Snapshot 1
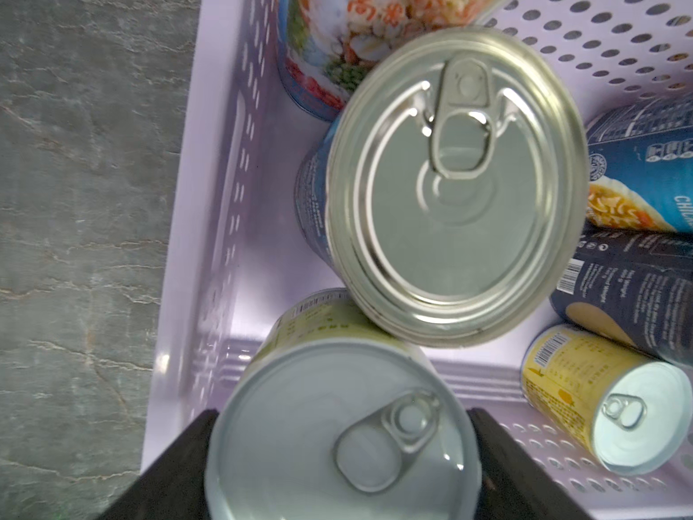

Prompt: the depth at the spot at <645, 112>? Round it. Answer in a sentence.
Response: The camera is separated from the spot at <645, 112> by 0.19 m.

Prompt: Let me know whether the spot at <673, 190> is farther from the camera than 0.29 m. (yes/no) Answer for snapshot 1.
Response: No.

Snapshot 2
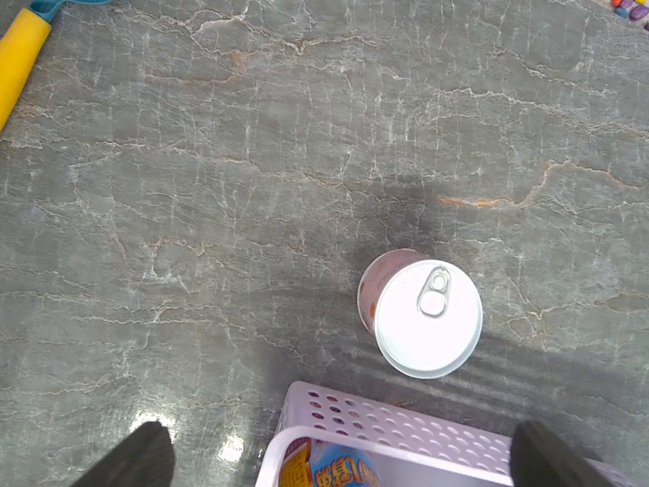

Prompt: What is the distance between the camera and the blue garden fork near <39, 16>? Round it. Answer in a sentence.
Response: From the viewpoint of this photo, the blue garden fork near <39, 16> is 0.25 m away.

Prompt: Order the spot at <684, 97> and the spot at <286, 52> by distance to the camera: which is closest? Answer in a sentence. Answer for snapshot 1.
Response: Of the spot at <684, 97> and the spot at <286, 52>, nearest the camera position is the spot at <286, 52>.

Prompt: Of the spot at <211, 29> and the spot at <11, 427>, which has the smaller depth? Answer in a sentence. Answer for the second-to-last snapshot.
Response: In the comparison between the spot at <211, 29> and the spot at <11, 427>, the closer to the camera is the spot at <211, 29>.

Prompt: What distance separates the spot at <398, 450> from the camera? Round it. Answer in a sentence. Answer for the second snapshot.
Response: The image puts the spot at <398, 450> at a depth of 0.24 m.

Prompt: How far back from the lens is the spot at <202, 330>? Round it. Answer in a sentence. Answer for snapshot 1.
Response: The spot at <202, 330> lies at roughly 0.12 m from the camera.

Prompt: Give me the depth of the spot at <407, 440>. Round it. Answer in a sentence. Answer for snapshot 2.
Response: From the lens, the spot at <407, 440> is about 0.25 m away.

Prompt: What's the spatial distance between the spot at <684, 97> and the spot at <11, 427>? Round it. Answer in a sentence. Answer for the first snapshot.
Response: The distance from the spot at <684, 97> to the spot at <11, 427> is 0.42 m.

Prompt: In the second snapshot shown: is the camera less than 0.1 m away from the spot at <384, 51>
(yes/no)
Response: No.

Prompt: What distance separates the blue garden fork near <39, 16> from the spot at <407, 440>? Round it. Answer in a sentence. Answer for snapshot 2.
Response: As the crow flies, the blue garden fork near <39, 16> to the spot at <407, 440> is 0.37 m.

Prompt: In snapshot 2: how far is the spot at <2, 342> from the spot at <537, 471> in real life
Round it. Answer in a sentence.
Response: The distance of the spot at <537, 471> from the spot at <2, 342> is about 0.34 m.

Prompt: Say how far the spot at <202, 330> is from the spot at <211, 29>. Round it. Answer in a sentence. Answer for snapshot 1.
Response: Between the spot at <202, 330> and the spot at <211, 29>, the distance is 0.10 m.

